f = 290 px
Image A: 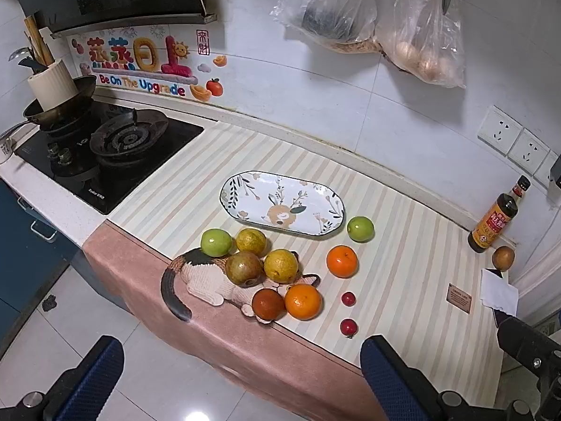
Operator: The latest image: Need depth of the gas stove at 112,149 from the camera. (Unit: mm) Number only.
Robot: 756
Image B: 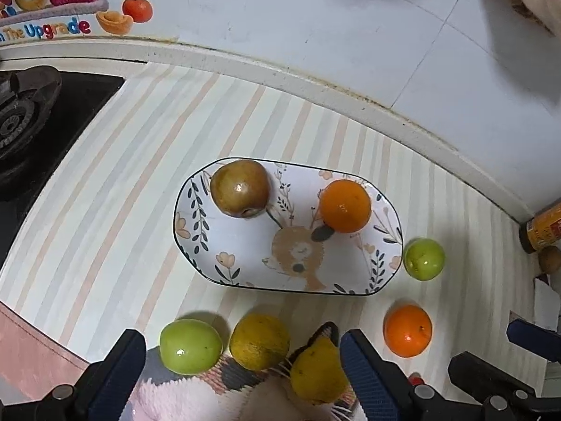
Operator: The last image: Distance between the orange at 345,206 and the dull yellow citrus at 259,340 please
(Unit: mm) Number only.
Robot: 171
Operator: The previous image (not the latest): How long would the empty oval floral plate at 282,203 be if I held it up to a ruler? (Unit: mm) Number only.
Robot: 285
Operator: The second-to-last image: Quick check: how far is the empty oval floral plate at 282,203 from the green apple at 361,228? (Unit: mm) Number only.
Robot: 188
